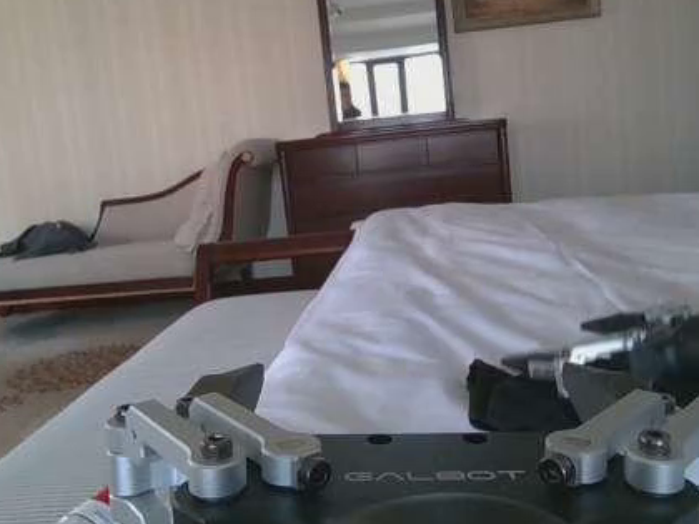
Point (694, 353) vs point (20, 266), which is nearer the lens? -> Point (694, 353).
I want to know how far point (218, 197) is from the camera. Roughly is fine. -> 318 cm.
Point (430, 157): less than 600 cm from camera? Return a boolean. -> True
Checking: how far is point (406, 195) from my camera right now? Roughly is fine. -> 333 cm.
Tell me the distance between the camera and point (453, 92). Roughly is fine. -> 365 cm.
Point (406, 195) is how far from point (20, 266)? Roughly is fine. -> 200 cm.
I need to know: is point (410, 45) over 270 cm from the camera? Return a boolean. -> True
